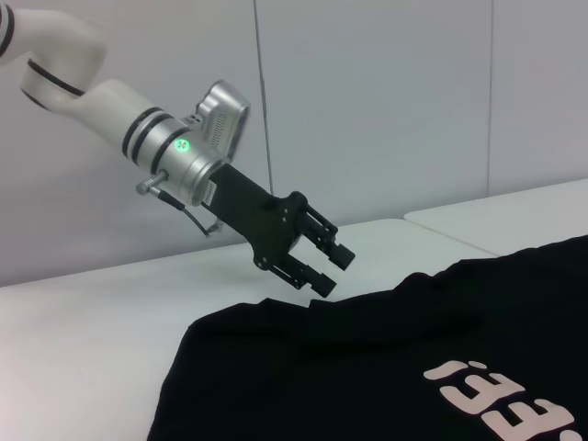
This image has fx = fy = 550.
depth of the point at 406,128
I need it in cm. Return JSON.
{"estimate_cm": 86.9}
Report the depth value at the point at 203,84. I need it in cm. Return JSON.
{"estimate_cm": 74.8}
Give the depth of the point at 292,187 relative to the camera. I need it in cm. Return JSON.
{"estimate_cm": 83.0}
delta depth the point at 318,178 vs the point at 518,394, in cm? Return JSON.
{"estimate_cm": 44.7}
Checking: how far is the point at 47,288 from my camera right now, in cm? Return JSON.
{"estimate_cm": 68.0}
Depth to the point at 496,309, please. I need it in cm. Return JSON.
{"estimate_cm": 52.4}
